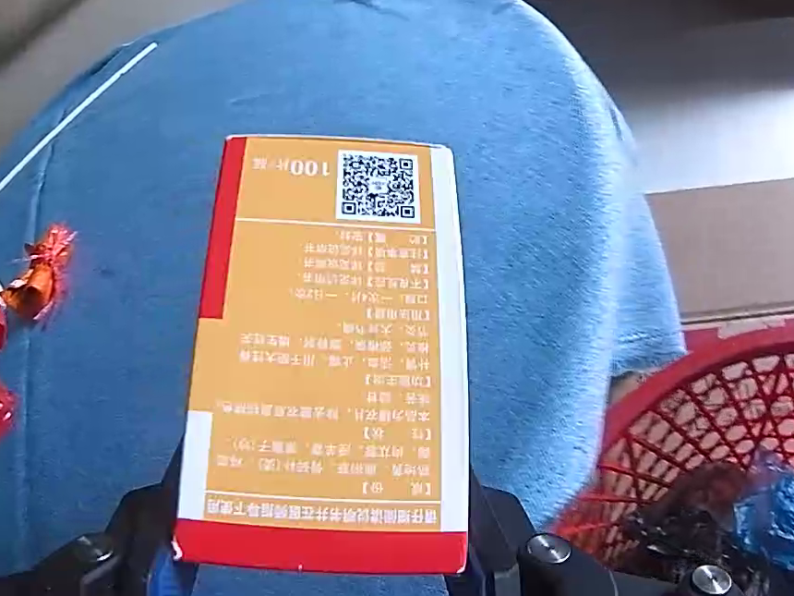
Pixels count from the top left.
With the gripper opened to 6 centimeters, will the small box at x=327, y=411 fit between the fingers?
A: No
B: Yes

B

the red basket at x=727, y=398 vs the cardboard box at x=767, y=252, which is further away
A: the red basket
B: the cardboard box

B

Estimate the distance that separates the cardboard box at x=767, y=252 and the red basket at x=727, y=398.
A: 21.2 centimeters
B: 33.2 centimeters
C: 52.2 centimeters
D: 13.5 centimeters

A

